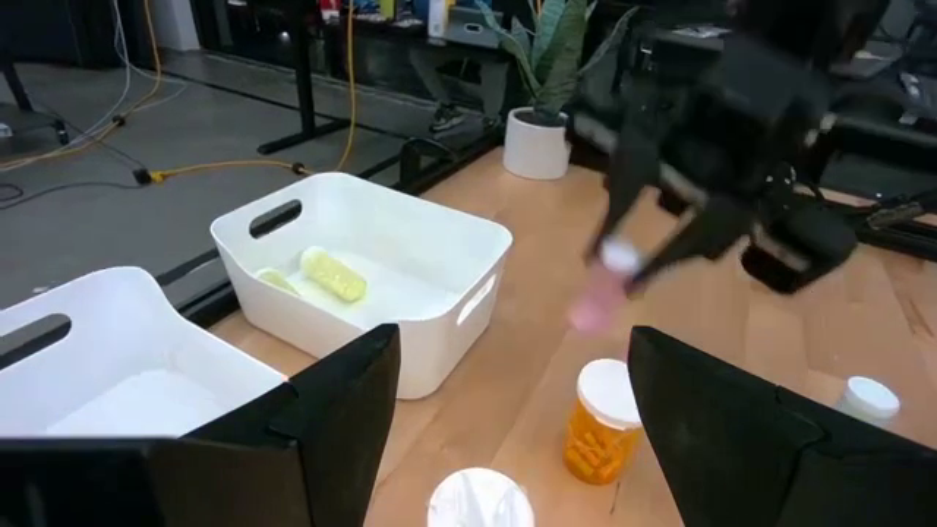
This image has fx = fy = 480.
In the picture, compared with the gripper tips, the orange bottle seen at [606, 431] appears lower.
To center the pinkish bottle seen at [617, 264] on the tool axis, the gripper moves 2.7in to the right and 1.3in down.
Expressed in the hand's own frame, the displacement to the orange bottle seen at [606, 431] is 2.4in to the right, 4.4in down and 4.4in forward.
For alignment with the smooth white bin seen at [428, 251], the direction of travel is left.
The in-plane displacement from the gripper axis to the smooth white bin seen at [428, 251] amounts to 2.0in to the left and 2.8in down.
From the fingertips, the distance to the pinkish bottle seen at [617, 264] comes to 6.7in.
